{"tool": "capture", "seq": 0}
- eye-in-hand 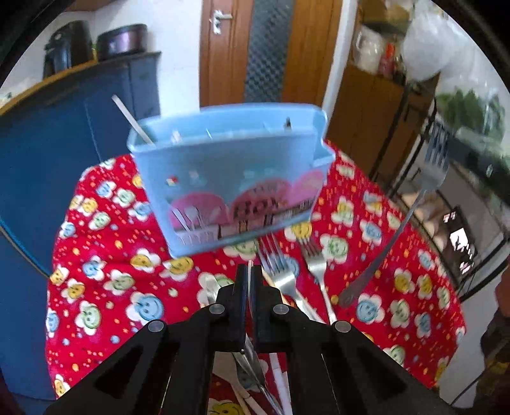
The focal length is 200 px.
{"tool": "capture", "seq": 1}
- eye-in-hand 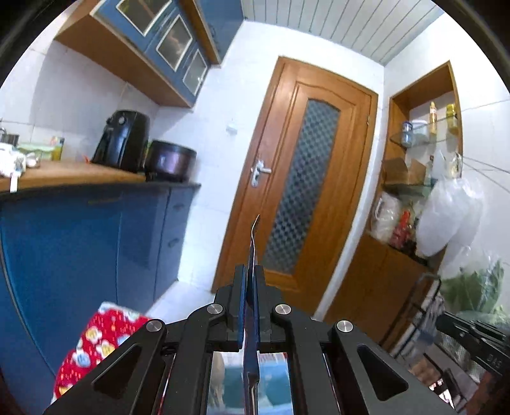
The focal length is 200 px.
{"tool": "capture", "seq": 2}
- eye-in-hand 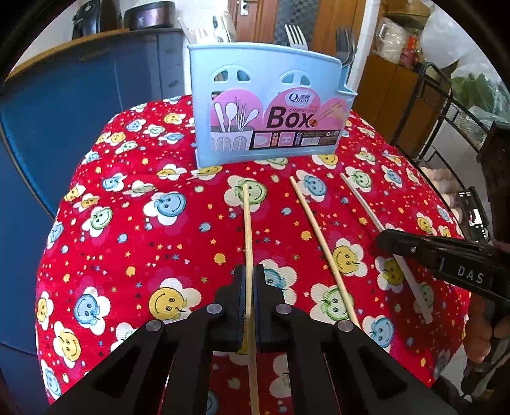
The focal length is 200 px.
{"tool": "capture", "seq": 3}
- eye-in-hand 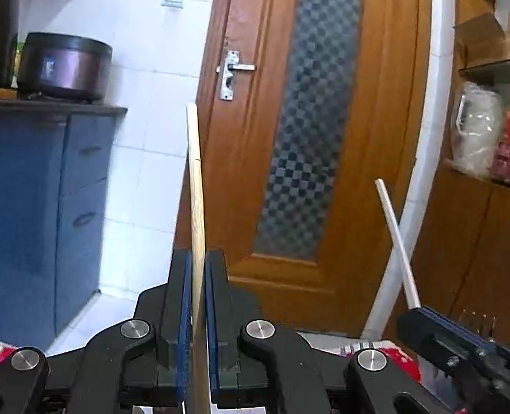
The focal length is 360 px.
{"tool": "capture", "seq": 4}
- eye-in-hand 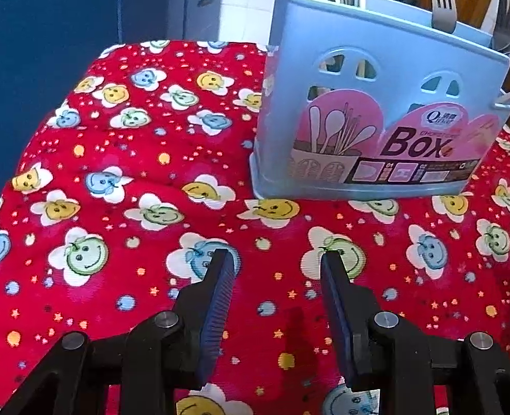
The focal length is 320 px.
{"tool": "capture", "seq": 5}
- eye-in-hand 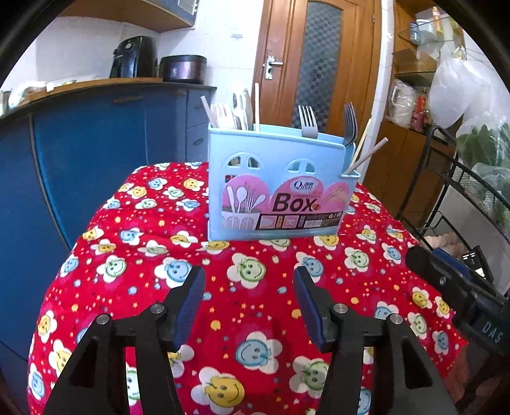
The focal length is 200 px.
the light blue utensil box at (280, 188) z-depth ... 20.0 centimeters
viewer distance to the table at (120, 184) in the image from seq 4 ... 21.6 centimeters
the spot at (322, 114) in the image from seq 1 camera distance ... 120.7 centimeters
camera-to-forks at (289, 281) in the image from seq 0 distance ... 19.7 centimeters
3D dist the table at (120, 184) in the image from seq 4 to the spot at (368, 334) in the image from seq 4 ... 19.5 centimeters
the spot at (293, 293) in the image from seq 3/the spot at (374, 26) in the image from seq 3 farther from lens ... the spot at (293, 293) in the image from seq 3
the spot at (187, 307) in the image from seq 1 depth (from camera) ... 119.8 centimeters
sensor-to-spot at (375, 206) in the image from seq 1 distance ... 111.3 centimeters
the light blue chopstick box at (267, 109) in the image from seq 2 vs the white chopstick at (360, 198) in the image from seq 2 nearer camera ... the light blue chopstick box
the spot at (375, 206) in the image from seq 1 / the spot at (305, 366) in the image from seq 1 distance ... 133.8 centimeters
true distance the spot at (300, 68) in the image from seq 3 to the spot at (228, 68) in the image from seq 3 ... 26.2 centimeters
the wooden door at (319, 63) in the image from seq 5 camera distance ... 96.5 centimeters
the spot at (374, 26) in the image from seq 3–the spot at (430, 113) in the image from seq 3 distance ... 40.2 centimeters
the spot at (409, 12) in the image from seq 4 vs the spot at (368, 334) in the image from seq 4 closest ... the spot at (368, 334) in the image from seq 4
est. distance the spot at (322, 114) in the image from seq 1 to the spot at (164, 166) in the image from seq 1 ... 111.8 centimeters
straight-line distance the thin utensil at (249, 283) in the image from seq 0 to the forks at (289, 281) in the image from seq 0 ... 10.3 centimeters
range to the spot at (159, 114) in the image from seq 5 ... 69.0 centimeters
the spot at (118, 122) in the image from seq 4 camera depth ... 26.7 centimeters
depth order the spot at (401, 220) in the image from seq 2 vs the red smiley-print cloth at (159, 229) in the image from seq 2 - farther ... the spot at (401, 220) in the image from seq 2
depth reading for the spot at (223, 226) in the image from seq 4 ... 19.2 centimeters
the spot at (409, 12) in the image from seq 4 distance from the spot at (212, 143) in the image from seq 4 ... 18.5 centimeters
